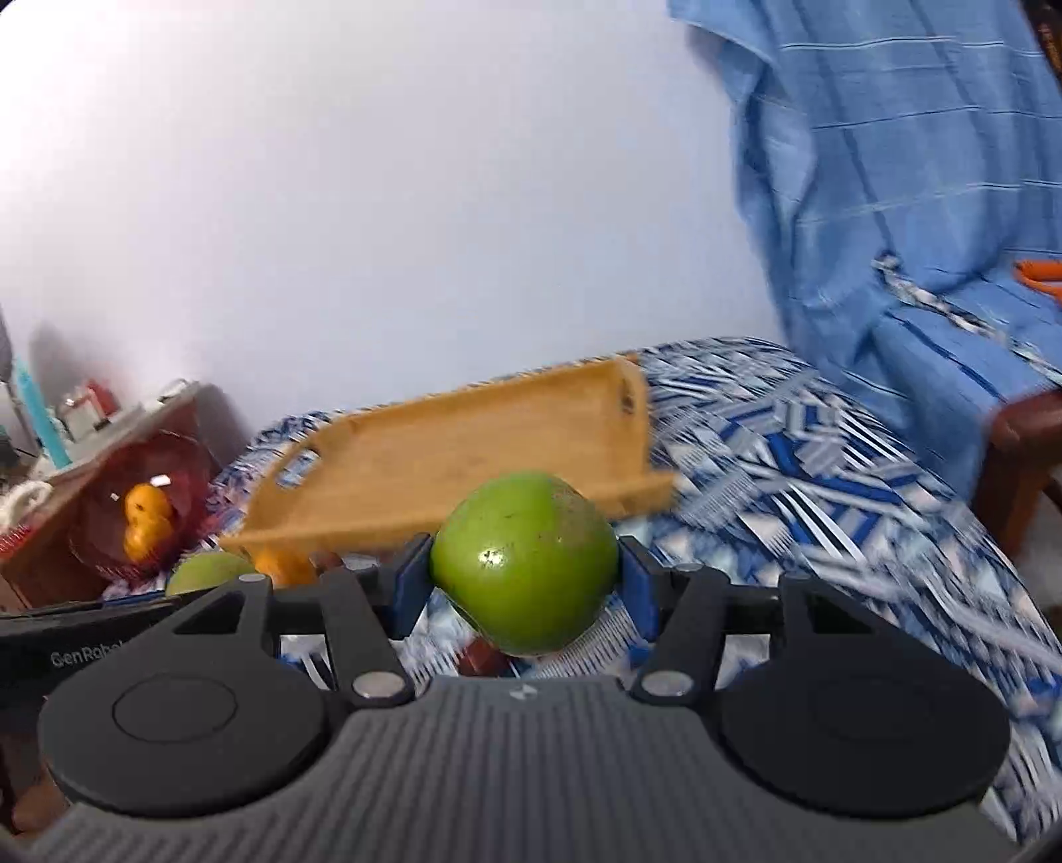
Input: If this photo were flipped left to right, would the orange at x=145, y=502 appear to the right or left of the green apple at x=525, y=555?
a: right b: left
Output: a: right
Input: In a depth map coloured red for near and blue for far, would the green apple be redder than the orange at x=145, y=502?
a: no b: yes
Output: b: yes
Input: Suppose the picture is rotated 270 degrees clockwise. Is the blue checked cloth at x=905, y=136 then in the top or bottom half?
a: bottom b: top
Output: b: top
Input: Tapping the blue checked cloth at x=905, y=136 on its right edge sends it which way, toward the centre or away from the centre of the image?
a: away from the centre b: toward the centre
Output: b: toward the centre
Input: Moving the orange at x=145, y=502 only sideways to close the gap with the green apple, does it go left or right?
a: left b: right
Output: b: right
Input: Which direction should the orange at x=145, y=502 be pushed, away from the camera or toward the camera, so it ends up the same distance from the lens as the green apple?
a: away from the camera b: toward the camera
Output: b: toward the camera
